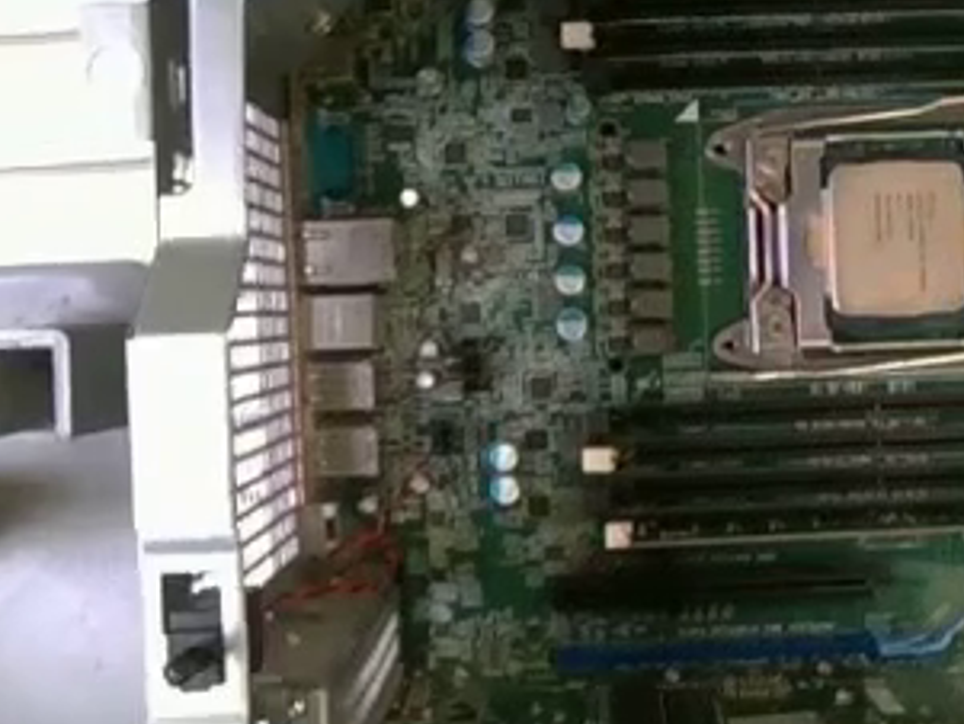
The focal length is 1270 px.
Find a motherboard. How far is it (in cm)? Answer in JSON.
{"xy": [850, 325], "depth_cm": 35.4}
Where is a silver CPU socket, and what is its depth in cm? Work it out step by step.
Position in the image: (895, 219)
Endpoints: (885, 109), (894, 371)
Size in the image = √((894 − 885)² + (371 − 109)²) = 262 px
Physical size ≈ 7.4 cm
Depth = focal length × physical size / size in the image = 1270 × 7.4 / 262 = 35.9 cm
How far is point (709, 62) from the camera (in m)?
0.355
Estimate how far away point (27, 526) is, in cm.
37.3
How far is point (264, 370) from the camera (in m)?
0.290
